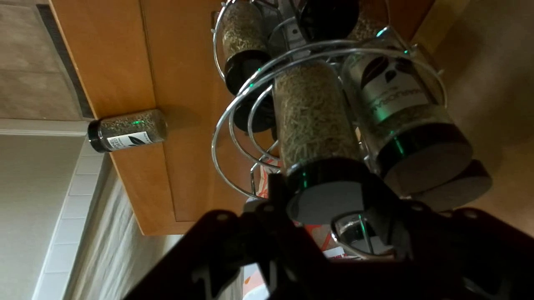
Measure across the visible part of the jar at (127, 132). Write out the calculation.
Real size ≈ 4.4 cm
Opposite edges: (124, 115), (130, 147)
Size in pixels = √((130 - 124)² + (147 - 115)²) = 33 px
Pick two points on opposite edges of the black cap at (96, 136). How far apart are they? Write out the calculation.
Real size ≈ 4.3 cm
Opposite edges: (91, 121), (101, 152)
Size in pixels = √((101 - 91)² + (152 - 121)²) = 33 px
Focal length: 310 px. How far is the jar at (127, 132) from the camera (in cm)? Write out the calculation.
Distance = focal length × real size / size in pixels = 310 × 4.4 / 33 = 41.3 cm
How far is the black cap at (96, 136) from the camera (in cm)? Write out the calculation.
Distance = focal length × real size / size in pixels = 310 × 4.3 / 33 = 40.4 cm
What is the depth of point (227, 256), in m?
0.115
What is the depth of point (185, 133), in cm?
47.5
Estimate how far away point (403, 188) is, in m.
0.176
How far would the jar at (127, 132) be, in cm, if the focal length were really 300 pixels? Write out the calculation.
Distance = focal length × real size / size in pixels = 300 × 4.4 / 33 = 40.0 cm
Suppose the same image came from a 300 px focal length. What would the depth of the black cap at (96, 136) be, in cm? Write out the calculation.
Distance = focal length × real size / size in pixels = 300 × 4.3 / 33 = 39.1 cm
